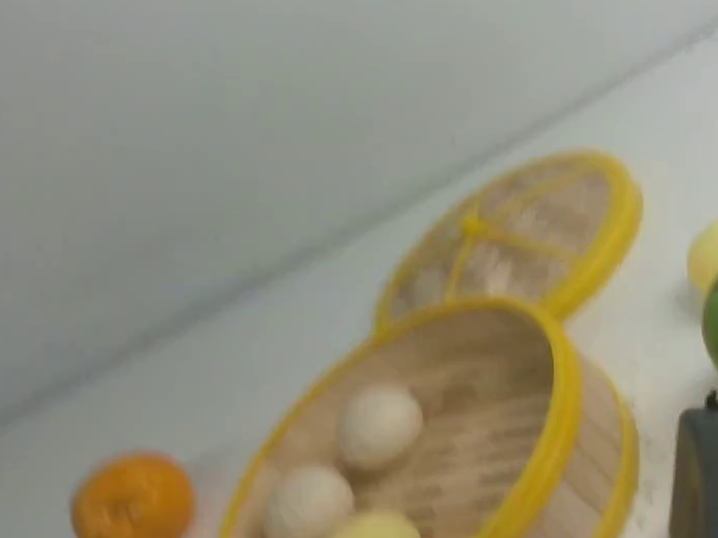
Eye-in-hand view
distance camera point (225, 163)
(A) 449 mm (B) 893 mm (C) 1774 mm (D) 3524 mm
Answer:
(B)
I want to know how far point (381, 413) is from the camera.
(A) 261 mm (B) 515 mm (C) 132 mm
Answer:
(B)
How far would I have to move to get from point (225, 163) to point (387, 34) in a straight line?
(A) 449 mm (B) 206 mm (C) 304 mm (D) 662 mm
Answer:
(B)
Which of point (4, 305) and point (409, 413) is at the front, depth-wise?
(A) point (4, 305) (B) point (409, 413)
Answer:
(B)
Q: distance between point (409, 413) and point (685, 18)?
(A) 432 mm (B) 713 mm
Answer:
(A)
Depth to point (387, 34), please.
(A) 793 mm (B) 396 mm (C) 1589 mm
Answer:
(A)
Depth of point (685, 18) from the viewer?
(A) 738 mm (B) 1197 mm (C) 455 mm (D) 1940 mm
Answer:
(A)
